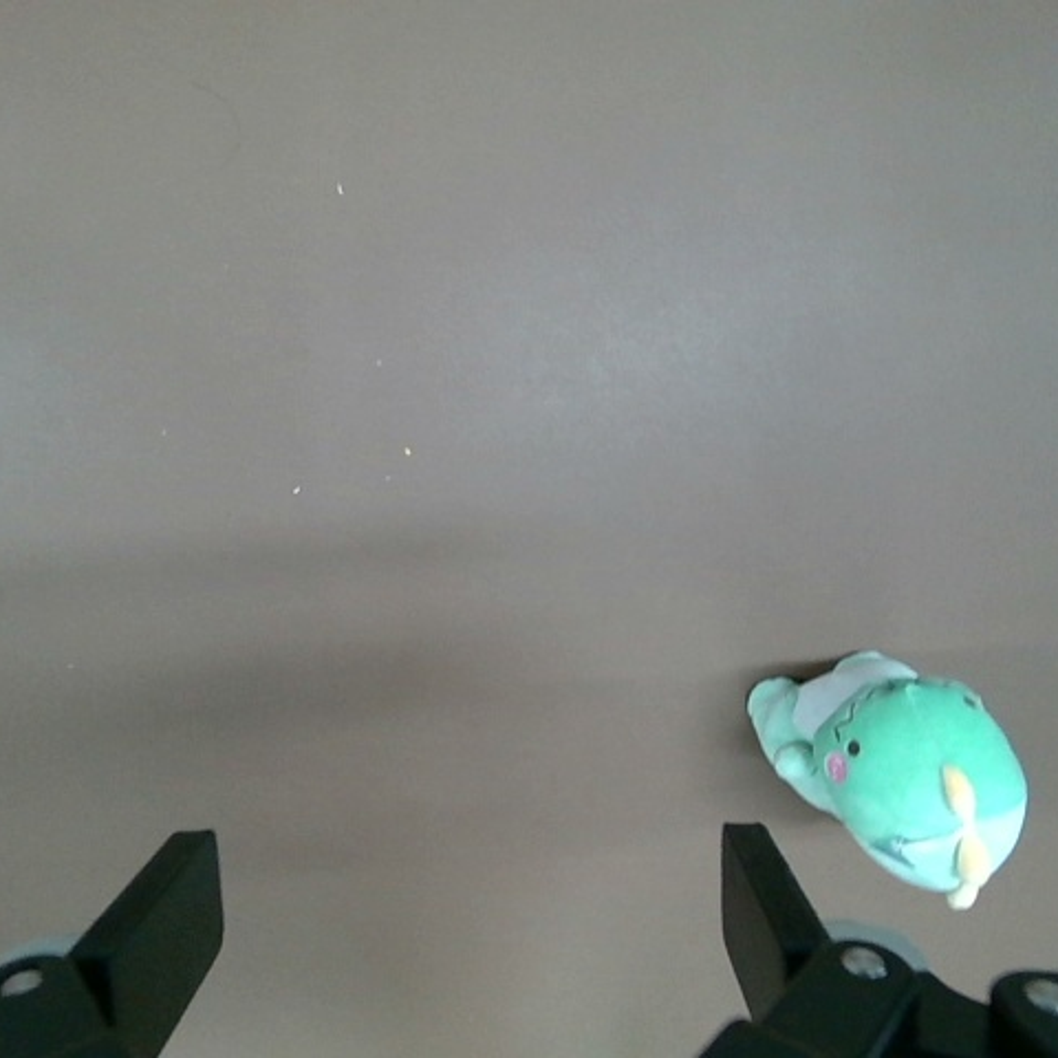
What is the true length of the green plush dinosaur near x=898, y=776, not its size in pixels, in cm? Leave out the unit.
15.0
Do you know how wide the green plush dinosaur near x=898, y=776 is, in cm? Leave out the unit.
10.0
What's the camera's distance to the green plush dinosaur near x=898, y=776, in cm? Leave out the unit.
43.9
